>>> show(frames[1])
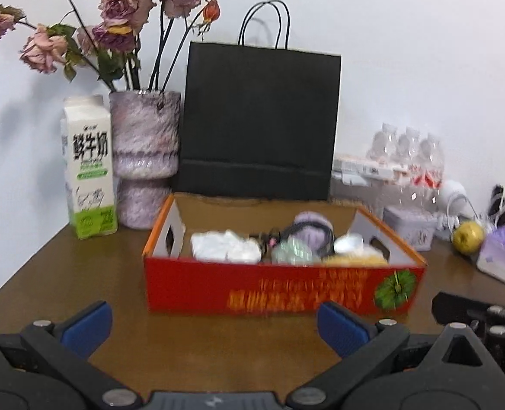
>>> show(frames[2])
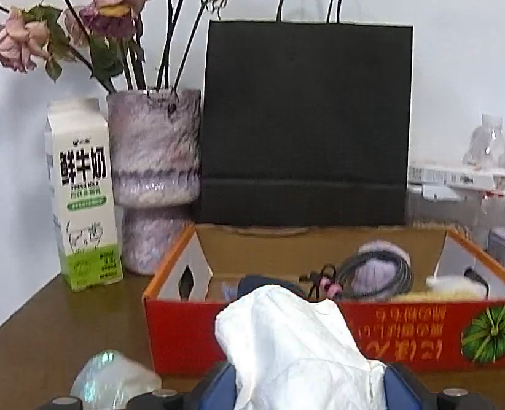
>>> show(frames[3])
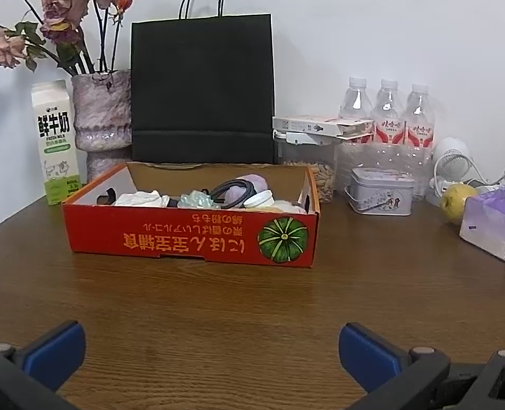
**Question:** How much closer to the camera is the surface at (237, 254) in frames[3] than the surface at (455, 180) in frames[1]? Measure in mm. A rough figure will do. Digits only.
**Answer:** 225

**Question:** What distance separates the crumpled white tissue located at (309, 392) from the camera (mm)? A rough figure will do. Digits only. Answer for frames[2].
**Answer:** 129

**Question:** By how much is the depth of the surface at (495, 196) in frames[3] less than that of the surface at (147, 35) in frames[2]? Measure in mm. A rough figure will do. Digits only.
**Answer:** 145

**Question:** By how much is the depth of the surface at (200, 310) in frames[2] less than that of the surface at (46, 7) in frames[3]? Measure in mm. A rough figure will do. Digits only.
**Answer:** 169

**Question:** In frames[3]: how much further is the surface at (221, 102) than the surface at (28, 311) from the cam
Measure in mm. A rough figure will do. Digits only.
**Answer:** 282

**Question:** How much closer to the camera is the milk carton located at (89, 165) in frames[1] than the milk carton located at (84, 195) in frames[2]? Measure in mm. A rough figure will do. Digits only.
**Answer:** 78

